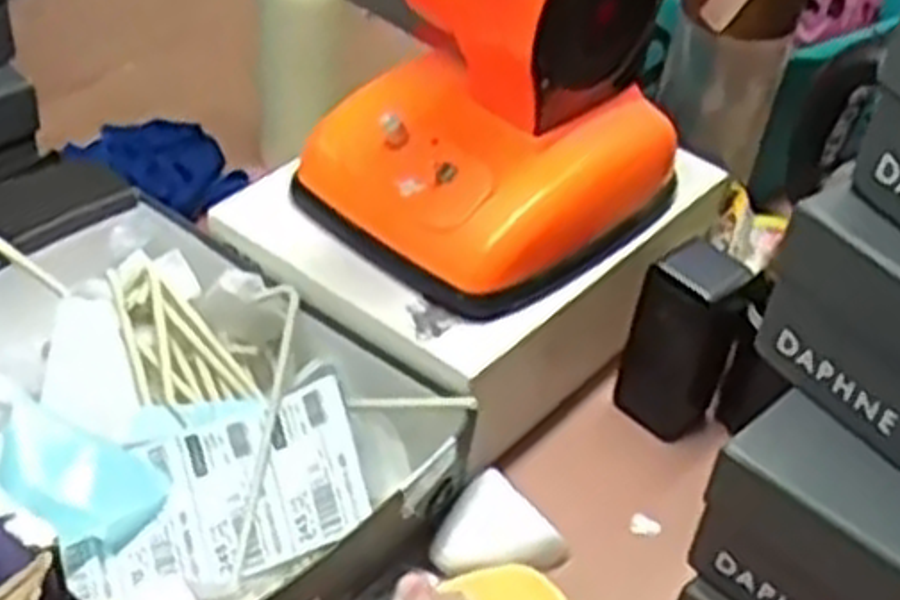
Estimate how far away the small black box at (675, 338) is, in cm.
84.0
